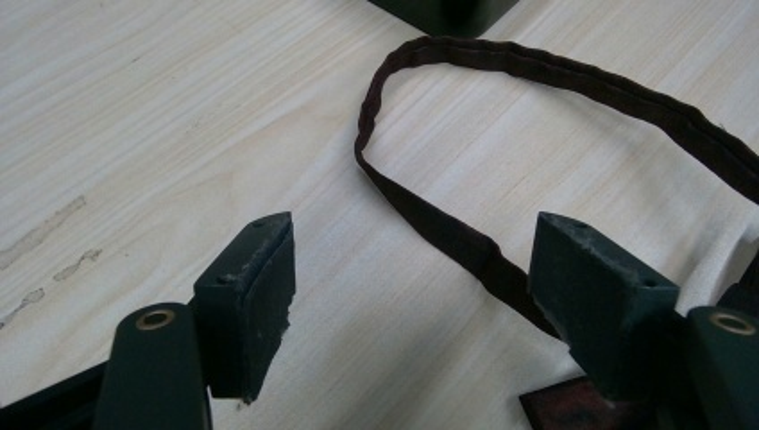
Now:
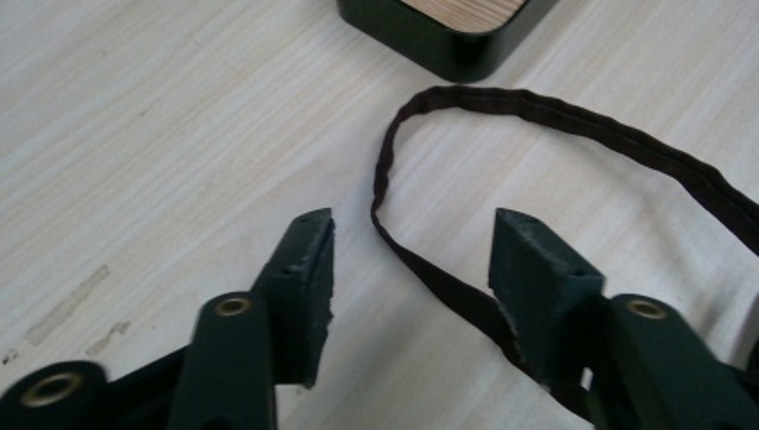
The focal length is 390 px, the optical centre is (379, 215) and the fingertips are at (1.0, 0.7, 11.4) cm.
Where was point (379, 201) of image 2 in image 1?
[364, 140]
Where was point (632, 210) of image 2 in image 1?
[616, 158]
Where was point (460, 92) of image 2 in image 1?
[449, 44]
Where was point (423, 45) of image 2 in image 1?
[415, 5]
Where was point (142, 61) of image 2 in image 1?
[139, 14]
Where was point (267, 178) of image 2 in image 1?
[254, 120]
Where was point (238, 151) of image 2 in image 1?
[228, 95]
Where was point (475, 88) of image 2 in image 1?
[463, 40]
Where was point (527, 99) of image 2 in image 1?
[513, 52]
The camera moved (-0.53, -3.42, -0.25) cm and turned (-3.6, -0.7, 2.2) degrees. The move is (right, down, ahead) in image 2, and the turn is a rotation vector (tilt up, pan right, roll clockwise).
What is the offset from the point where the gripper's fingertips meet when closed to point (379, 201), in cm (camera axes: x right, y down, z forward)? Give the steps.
In image 1: (364, 140)
Lens distortion: small
Without the rotation = (364, 140) rotated by (3.6, 0.7, -2.2) degrees = (365, 115)
Disparity in y = 115 - 201 = -86 px
Pixels from centre = 115 - 215 = -100 px
Depth = (focal length · move down - pixels from centre · move ahead) / disparity = (390 · (-3.42) - (-100) · (-0.25)) / (-86) = (-1333.8 - 25) / (-86) = -1358.8 / (-86) = 15.8 cm
Right of the camera = (x - centre x) · depth / focal length = (379 - 379) · 15.8 / 390 = 0.0 cm
Down from the camera = (y - centre y) · depth / focal length = (201 - 215) · 15.8 / 390 = -0.6 cm
From the fingertips = (right, down, depth) - fingertips = (0.0, -0.6, 15.8) - (1.0, 0.7, 11.4) = (-1.0, -1.3, 4.4) cm
Between the fingers? no
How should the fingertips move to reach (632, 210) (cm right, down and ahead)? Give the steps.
In image 1: (616, 158)
Lens distortion: small
Without the rotation = (616, 158) rotated by (3.6, 0.7, -2.2) degrees = (623, 123)
Disparity in y = 123 - 210 = -87 px
Pixels from centre = 123 - 215 = -92 px
Depth = (focal length · move down - pixels from centre · move ahead) / disparity = (390 · (-3.42) - (-92) · (-0.25)) / (-87) = (-1333.8 - 23) / (-87) = -1356.8 / (-87) = 15.6 cm
Right of the camera = (x - centre x) · depth / focal length = (632 - 379) · 15.6 / 390 = 10.1 cm
Down from the camera = (y - centre y) · depth / focal length = (210 - 215) · 15.6 / 390 = -0.2 cm
From the fingertips = (right, down, depth) - fingertips = (10.1, -0.2, 15.6) - (1.0, 0.7, 11.4) = (9.1, -0.9, 4.2) cm
Between the fingers? no
